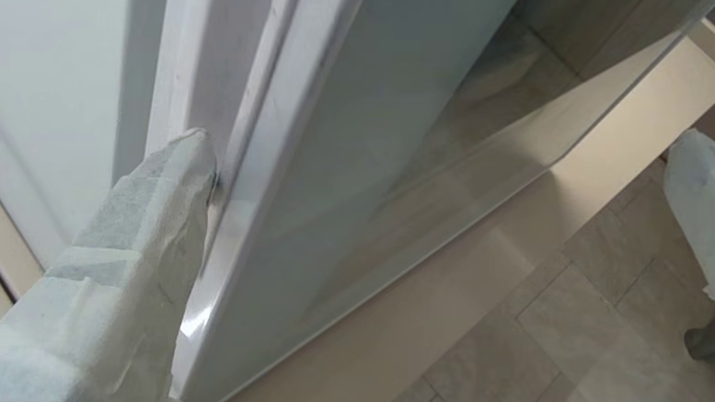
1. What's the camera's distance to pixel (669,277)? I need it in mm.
1782
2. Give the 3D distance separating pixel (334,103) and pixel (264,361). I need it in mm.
192
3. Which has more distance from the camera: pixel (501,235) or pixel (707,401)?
pixel (707,401)
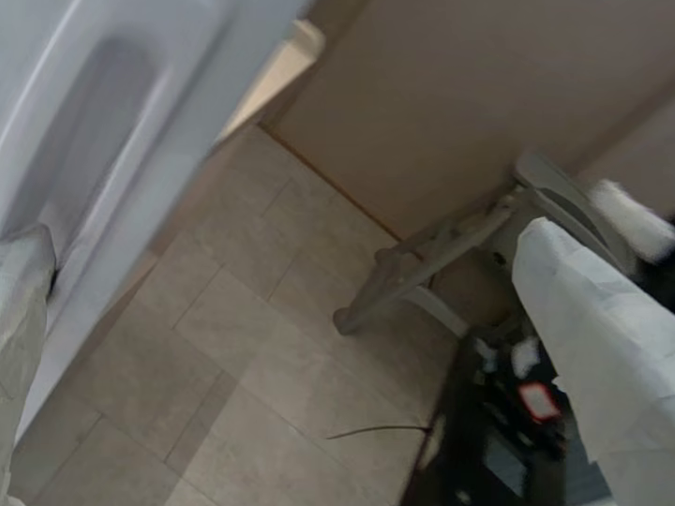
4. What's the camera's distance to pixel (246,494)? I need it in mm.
1420
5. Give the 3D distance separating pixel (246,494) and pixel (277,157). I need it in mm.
1179
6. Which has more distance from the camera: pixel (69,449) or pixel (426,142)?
pixel (426,142)
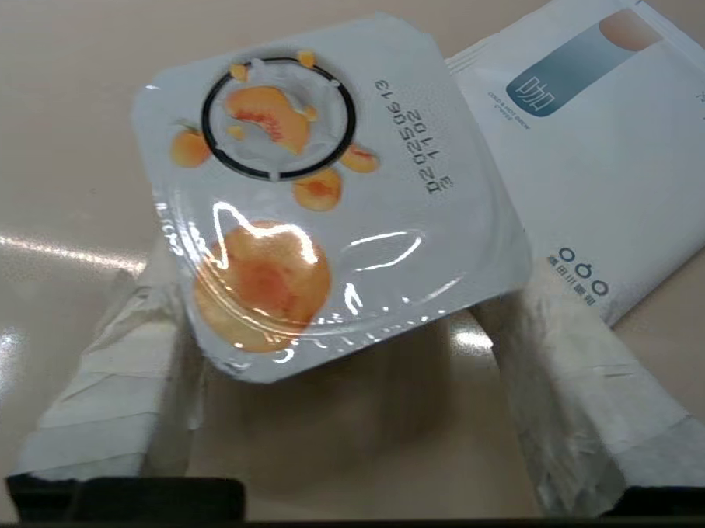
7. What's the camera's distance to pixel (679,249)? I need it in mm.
155
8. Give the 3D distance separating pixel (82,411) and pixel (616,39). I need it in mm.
200
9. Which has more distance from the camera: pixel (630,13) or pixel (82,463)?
pixel (630,13)
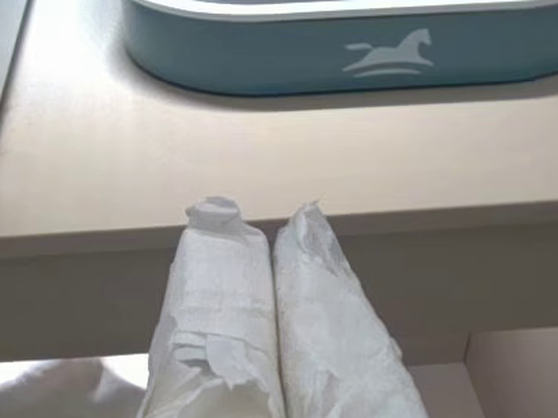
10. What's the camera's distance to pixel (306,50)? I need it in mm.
569
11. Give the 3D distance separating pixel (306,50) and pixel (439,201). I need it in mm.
142
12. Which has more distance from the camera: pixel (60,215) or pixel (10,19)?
pixel (10,19)
